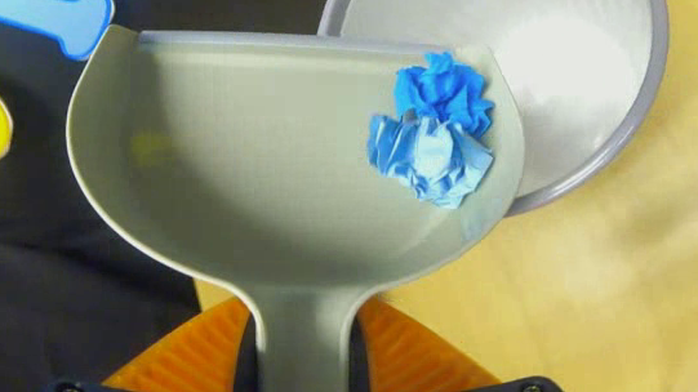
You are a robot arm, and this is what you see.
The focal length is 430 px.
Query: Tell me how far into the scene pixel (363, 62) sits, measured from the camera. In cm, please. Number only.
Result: 18.7
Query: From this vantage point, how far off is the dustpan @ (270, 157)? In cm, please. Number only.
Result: 16.7
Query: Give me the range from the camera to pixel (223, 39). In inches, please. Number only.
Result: 6.8
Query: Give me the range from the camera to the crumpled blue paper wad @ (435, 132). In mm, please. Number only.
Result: 169
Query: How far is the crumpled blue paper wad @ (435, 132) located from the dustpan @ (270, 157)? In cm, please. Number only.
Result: 6.8
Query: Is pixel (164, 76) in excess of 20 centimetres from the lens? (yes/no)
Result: no
